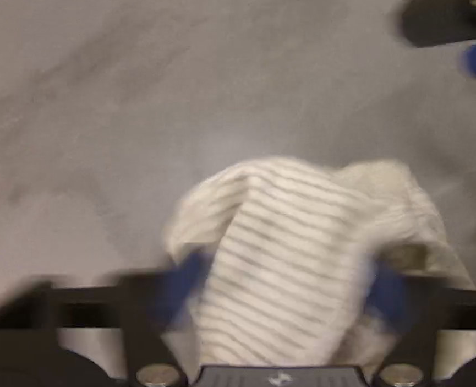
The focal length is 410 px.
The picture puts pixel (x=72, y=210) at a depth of 193 mm.
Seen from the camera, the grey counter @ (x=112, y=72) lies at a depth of 246 mm.
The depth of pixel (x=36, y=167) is 209 mm.
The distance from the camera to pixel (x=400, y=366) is 63 mm.
